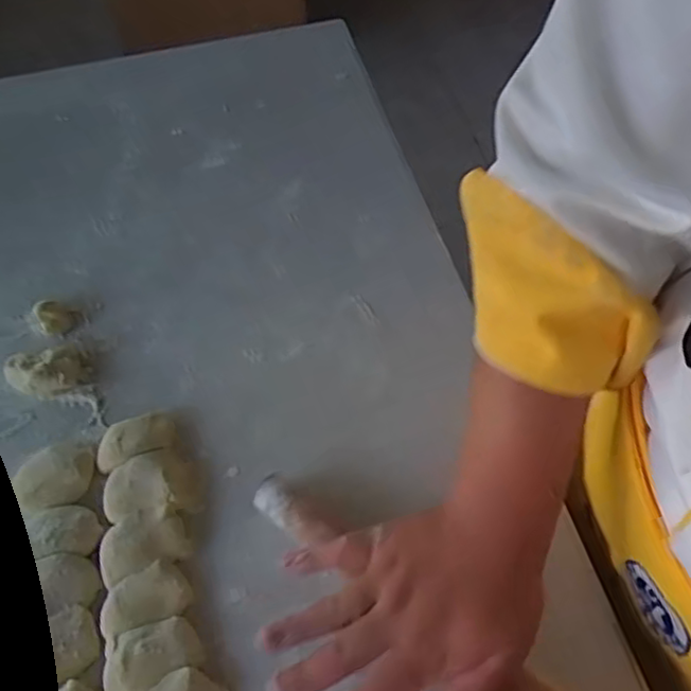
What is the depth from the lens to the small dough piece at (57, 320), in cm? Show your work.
Edges: (32, 314), (77, 314)
Physical size across the view ≈ 3.6 cm
Size in pixels = 77 - 32 = 45 px
Focal length ≈ 690 px
Depth = focal length · physical size / size in pixels = 690 · 3.6 / 45 = 55.2 cm
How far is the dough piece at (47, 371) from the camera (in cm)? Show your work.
Edges: (5, 380), (90, 364)
Physical size across the view ≈ 6.5 cm
Size in pixels = √((90 - 5)² + (380 - 364)²) = 86 px
Depth = focal length · physical size / size in pixels = 690 · 6.5 / 86 = 52.2 cm
